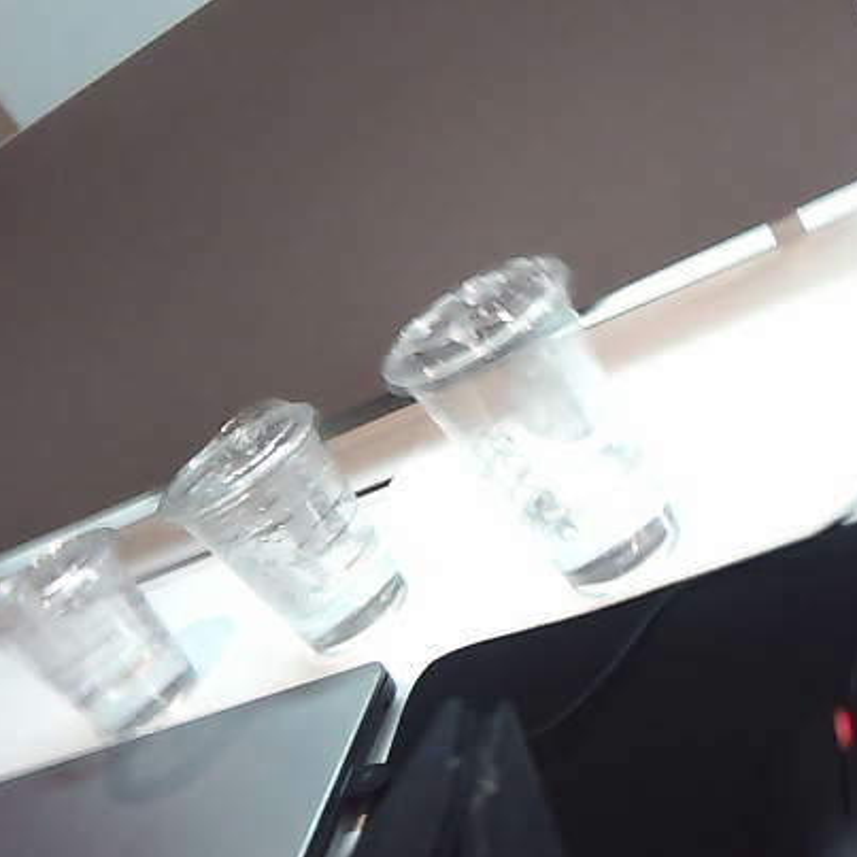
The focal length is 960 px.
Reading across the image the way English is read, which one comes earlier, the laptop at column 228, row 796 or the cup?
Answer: the laptop
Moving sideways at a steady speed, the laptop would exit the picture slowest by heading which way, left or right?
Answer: right
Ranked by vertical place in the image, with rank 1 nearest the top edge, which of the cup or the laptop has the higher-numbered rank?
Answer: the laptop
